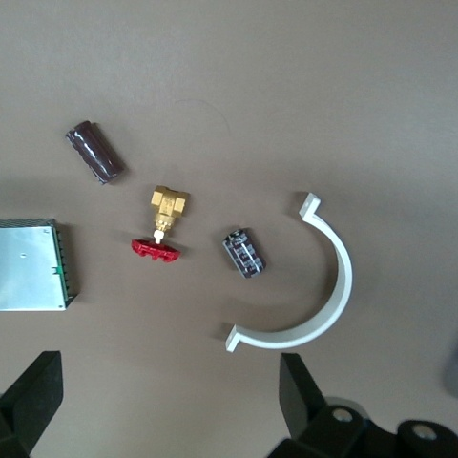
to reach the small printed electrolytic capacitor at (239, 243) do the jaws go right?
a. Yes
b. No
a
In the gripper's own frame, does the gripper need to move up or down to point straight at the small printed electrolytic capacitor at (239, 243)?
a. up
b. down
a
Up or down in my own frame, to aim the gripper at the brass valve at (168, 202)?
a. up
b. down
a
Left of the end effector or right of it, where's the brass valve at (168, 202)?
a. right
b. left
b
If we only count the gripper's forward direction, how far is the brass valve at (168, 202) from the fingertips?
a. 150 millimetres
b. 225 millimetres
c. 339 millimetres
b
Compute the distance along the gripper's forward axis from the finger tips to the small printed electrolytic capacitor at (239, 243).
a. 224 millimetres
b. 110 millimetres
a
